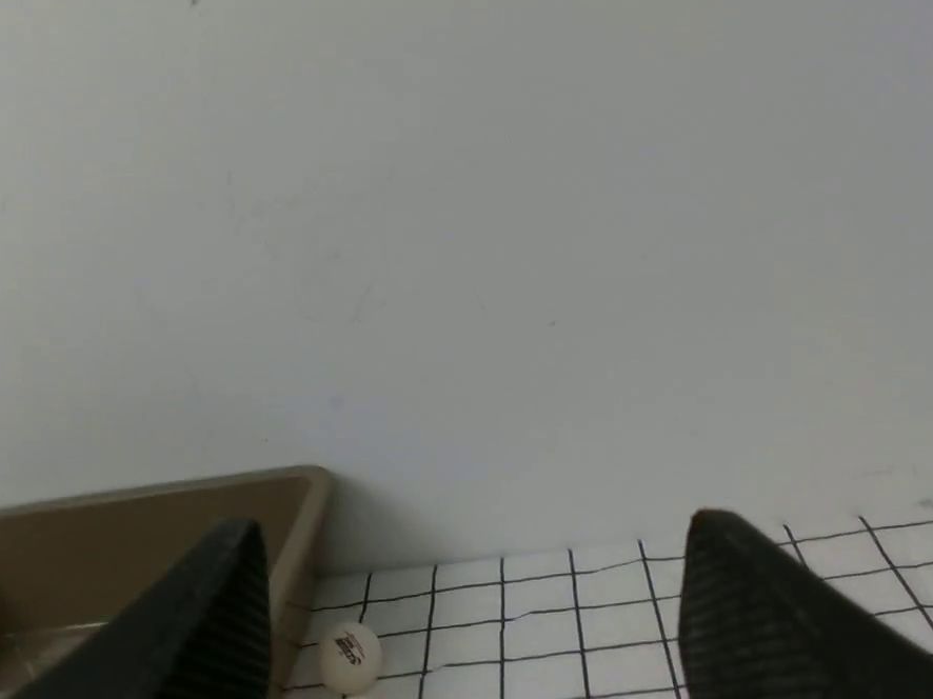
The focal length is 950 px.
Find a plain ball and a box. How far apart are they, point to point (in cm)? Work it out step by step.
Plain ball: at (348, 647), depth ≈ 56.1 cm
Box: at (20, 576), depth ≈ 68.1 cm
Difference across the image ≈ 24.4 cm
Depth difference = 68.1 - 56.1 = 12.0 cm
Total distance = √(difference across the image² + depth difference²) = √(24.4² + 12.0²) = 27.2 cm
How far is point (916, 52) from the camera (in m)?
0.534
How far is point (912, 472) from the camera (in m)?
0.635
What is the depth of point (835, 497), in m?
0.646
